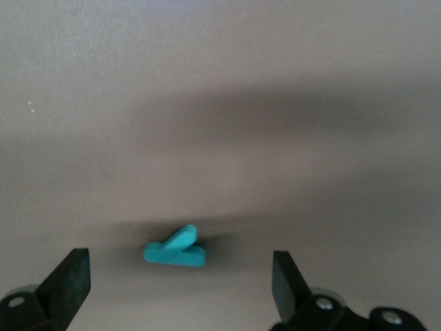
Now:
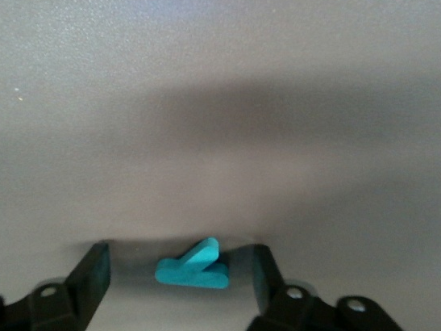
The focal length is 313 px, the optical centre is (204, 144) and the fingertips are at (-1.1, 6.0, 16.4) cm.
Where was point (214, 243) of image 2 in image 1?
[193, 229]
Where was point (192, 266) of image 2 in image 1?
[173, 248]
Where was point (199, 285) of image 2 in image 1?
[179, 263]
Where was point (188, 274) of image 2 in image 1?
[170, 254]
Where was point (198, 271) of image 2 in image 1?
[178, 252]
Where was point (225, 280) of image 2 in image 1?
[201, 259]
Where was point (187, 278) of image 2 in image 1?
[169, 258]
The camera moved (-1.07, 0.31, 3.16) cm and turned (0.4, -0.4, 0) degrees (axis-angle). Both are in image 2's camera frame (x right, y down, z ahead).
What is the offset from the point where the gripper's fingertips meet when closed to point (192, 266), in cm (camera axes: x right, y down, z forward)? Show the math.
Match in image 1: (173, 248)
Lens distortion: small
Corrected for the turn = (173, 248) rotated by (-0.4, 0.4, 0) degrees = (175, 250)
Parallax in x = 175 - 192 = -17 px
Pixels from centre = 175 - 204 = -29 px
Depth = (focal length × move right - pixels from centre × move ahead) / parallax = (313 × (-1.07) - (-29) × 3.16) / (-17) = (-334.91 - (-91.64)) / (-17) = -243.27 / (-17) = 14.3 cm
Right of the camera = (x - centre x) × depth / focal length = (192 - 204) × 14.3 / 313 = -0.5 cm
Down from the camera = (y - centre y) × depth / focal length = (266 - 144) × 14.3 / 313 = 5.6 cm
From the fingertips = (right, down, depth) - fingertips = (-0.5, 5.6, 14.3) - (-1.1, 6.0, 16.4) = (0.6, -0.4, -2.1) cm
Between the fingers? yes
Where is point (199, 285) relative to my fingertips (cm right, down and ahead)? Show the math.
Match in image 1: (179, 263)
Lens distortion: small
Corrected for the turn = (179, 263) rotated by (-0.4, 0.4, 0) degrees = (181, 265)
Parallax in y = 265 - 285 = -20 px
Pixels from centre = 265 - 144 = 121 px
Depth = (focal length × move down - pixels from centre × move ahead) / parallax = (313 × 0.31 - 121 × 3.16) / (-20) = (97.03 - 382.36) / (-20) = -285.33 / (-20) = 14.3 cm
Right of the camera = (x - centre x) × depth / focal length = (199 - 204) × 14.3 / 313 = -0.2 cm
Down from the camera = (y - centre y) × depth / focal length = (285 - 144) × 14.3 / 313 = 6.4 cm
From the fingertips = (right, down, depth) - fingertips = (-0.2, 6.4, 14.3) - (-1.1, 6.0, 16.4) = (0.9, 0.4, -2.1) cm
Between the fingers? yes
